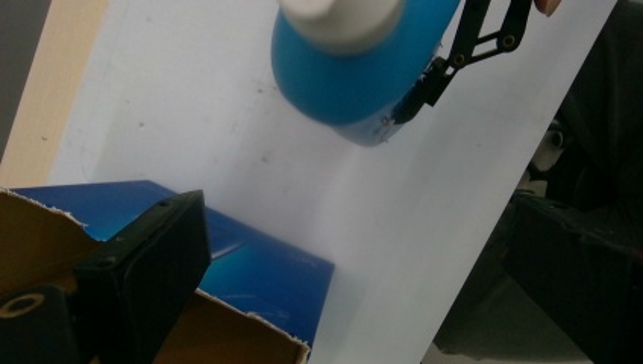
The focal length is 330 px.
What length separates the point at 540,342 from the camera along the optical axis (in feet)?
1.357

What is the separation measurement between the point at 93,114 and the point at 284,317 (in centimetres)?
34.9

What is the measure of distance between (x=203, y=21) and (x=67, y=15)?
0.179 meters

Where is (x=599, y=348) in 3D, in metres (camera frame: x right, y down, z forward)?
(0.056, 0.034, 0.066)

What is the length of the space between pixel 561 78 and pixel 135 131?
47.2cm

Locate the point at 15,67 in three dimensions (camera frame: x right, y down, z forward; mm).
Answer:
(-387, -145, 414)

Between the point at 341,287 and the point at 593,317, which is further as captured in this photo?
the point at 341,287

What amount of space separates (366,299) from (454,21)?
0.313 m

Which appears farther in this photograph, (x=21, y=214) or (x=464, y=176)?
(x=464, y=176)

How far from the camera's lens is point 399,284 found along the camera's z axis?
368 mm

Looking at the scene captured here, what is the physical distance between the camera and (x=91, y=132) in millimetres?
398

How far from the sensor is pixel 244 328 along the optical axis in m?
0.337

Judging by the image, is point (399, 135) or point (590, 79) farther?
point (590, 79)

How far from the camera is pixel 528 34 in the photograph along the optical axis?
13.02 inches

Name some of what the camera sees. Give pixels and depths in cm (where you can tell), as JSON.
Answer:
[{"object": "bottle", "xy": [357, 52]}, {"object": "box", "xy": [250, 266], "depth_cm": 28.4}]

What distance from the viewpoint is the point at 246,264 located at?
282mm

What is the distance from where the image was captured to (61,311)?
5.5cm

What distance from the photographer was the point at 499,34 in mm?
158
